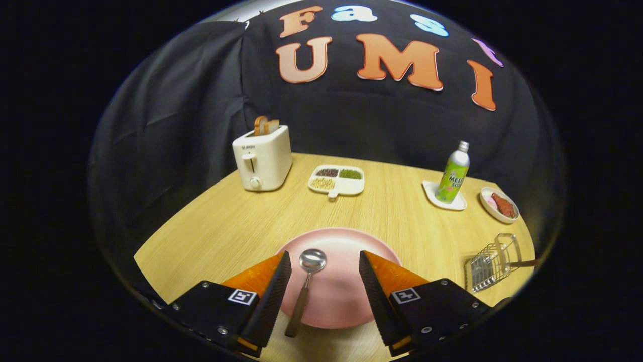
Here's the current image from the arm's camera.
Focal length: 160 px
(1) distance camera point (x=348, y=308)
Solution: 0.173 metres
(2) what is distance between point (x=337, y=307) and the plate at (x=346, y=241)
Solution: 0.143 metres
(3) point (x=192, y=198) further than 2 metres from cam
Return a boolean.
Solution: false
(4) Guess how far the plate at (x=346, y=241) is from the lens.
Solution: 0.290 metres
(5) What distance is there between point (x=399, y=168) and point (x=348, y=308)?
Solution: 0.603 metres
